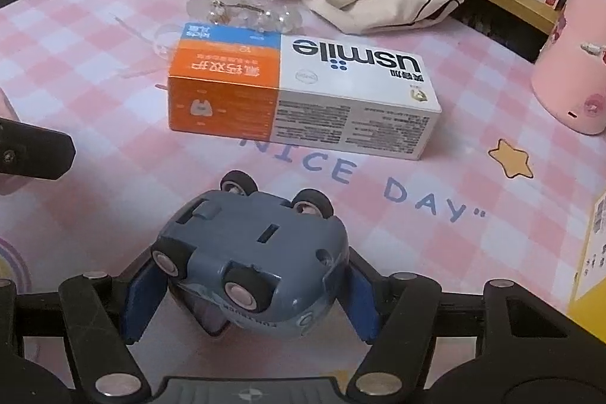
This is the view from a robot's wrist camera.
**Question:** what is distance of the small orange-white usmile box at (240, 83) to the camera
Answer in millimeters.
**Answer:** Roughly 218 mm from the viewpoint.

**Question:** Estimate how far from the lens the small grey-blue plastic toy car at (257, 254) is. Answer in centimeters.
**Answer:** That's 11.0 cm.

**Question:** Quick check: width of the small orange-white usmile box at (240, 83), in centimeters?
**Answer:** That'd be about 6.3 cm.

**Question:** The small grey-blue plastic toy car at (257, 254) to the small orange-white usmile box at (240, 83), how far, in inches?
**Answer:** approx 4.9 in

